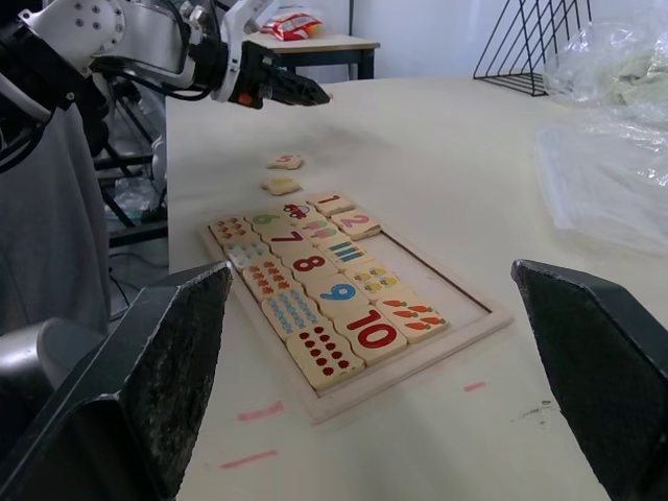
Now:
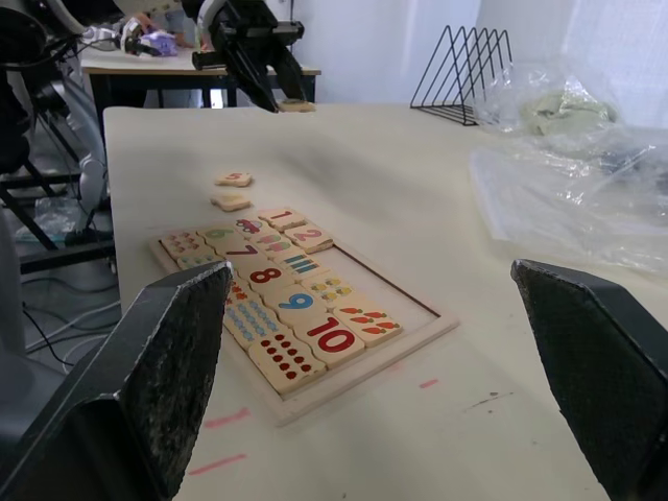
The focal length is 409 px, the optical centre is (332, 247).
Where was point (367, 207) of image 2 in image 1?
[420, 190]
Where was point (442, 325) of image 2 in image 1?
[493, 322]
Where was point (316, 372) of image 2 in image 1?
[354, 368]
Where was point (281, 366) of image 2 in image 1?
[318, 361]
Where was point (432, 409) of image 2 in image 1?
[476, 415]
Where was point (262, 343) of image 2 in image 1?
[301, 336]
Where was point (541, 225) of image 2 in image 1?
[615, 210]
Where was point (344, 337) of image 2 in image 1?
[386, 332]
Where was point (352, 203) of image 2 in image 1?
[403, 185]
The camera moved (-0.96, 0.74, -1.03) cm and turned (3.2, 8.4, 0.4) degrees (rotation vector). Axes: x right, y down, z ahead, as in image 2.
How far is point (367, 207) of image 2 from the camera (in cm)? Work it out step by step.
Match in image 1: (420, 190)
Lens distortion: small
With the camera's turn undone = (420, 190) rotated by (-3.2, -8.4, -0.4) degrees = (358, 214)
Shift in x = 358 - 367 = -9 px, too small to triangulate
Depth: about 40.1 cm
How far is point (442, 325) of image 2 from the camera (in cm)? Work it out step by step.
Match in image 1: (493, 322)
Lens distortion: small
With the camera's turn undone = (493, 322) rotated by (-3.2, -8.4, -0.4) degrees = (429, 341)
Shift in y = 341 - 325 = 16 px
Pixels from centre = 341 - 247 = 94 px
Depth = (focal length * move down - pixels from centre * move ahead) / shift = (409 * 0.74 - 94 * (-1.03)) / 16 = (302.66 - (-96.82)) / 16 = 399.48 / 16 = 25.0 cm
